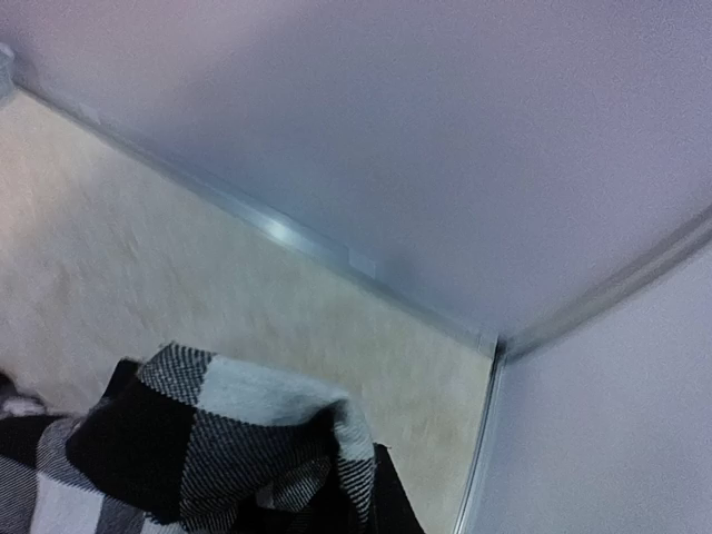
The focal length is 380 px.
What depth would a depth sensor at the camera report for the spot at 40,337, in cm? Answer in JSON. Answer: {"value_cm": 33.2}
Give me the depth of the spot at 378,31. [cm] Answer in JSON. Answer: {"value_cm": 30.5}
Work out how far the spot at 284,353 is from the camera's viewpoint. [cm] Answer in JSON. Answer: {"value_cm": 45.9}
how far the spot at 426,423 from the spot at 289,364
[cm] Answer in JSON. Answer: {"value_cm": 20.0}
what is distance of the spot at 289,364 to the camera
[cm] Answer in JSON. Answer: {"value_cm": 45.3}
